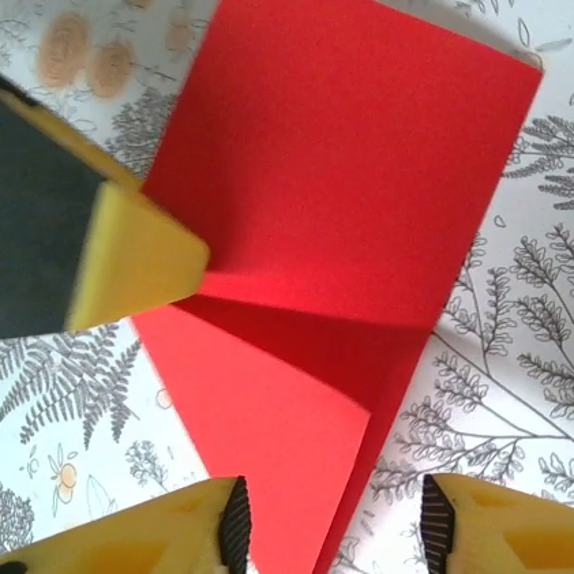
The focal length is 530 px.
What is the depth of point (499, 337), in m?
0.160
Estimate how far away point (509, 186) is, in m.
0.163
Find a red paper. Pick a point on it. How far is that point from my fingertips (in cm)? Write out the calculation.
Where the fingertips would meet: at (336, 499), depth ≈ 9.3 cm
Red paper: at (342, 130), depth ≈ 16.1 cm
Ahead = object depth − fingertip depth = 16.1 − 9.3 = 6.8 cm
Right of the fingertips ≈ 0.3 cm
Down from the fingertips ≈ -8.6 cm
Straight-line distance = √(ahead² + right² + down²) = √(6.8² + 0.3² + (-8.6)²) = 11.0 cm
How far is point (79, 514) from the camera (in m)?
0.233
